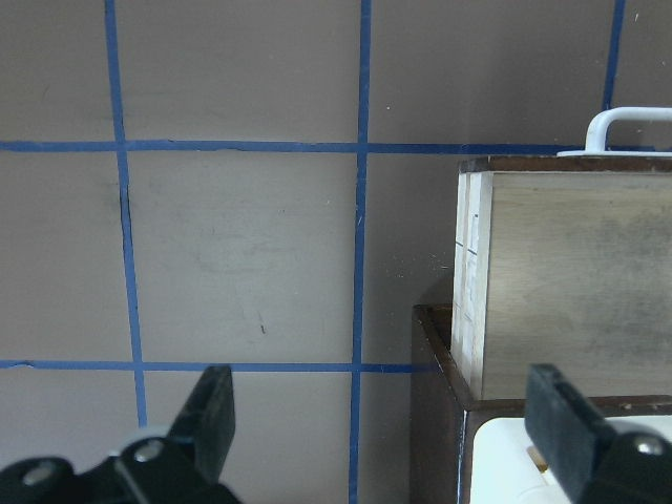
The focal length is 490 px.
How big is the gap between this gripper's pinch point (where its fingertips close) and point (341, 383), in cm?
39.4

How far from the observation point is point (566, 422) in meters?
0.115

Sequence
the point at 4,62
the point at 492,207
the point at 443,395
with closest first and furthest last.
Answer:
1. the point at 492,207
2. the point at 443,395
3. the point at 4,62

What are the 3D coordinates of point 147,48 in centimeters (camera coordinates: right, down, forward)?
(-18.6, -19.1, 46.3)

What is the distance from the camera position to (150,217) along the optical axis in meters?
0.497

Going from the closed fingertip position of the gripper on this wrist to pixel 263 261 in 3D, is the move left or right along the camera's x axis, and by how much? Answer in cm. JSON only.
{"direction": "left", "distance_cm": 9.6}

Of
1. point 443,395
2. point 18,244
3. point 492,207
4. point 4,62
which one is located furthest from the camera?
point 18,244

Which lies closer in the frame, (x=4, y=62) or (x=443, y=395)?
(x=443, y=395)

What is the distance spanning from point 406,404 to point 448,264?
0.165m

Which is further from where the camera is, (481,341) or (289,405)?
(289,405)

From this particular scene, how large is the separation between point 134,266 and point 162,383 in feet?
0.438

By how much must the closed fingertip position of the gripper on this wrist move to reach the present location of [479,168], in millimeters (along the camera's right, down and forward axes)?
(78, -93, 166)

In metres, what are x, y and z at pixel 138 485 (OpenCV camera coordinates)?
(-0.037, 0.042, 0.087)

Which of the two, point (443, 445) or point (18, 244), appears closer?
point (443, 445)

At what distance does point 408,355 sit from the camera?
1.744 ft

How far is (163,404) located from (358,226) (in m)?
0.292

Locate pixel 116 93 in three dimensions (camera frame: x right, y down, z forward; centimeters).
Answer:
(-22.0, -15.1, 47.1)

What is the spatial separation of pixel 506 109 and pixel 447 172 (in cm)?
8.2

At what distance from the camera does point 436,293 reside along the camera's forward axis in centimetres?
51.8

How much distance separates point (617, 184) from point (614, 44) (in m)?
0.184

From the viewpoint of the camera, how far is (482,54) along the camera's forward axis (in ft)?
1.537

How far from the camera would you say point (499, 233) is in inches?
14.96

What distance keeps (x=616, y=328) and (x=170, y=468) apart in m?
0.391

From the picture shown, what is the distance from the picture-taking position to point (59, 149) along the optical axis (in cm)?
48.1

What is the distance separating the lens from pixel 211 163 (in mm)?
487

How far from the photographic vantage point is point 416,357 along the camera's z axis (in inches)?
19.31

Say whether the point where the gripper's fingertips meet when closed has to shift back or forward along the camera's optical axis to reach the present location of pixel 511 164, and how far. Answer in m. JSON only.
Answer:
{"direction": "forward", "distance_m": 0.148}
